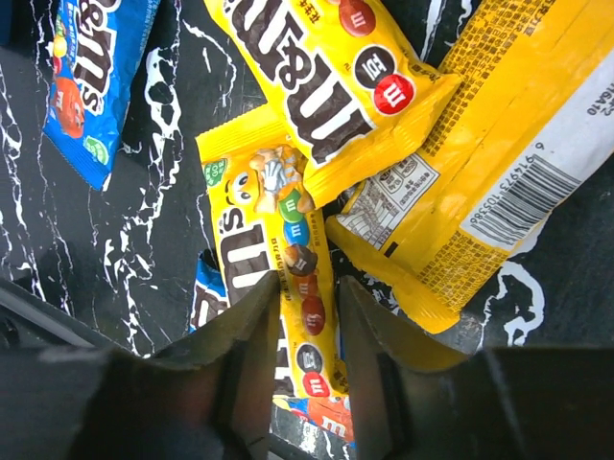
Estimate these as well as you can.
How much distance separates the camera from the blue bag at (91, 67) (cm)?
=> 18.3
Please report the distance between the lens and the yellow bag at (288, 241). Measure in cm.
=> 14.7
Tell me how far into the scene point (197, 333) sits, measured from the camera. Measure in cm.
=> 8.5
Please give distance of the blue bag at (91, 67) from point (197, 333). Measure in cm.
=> 16.5
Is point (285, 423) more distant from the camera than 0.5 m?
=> No.
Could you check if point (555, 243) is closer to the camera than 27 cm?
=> Yes.
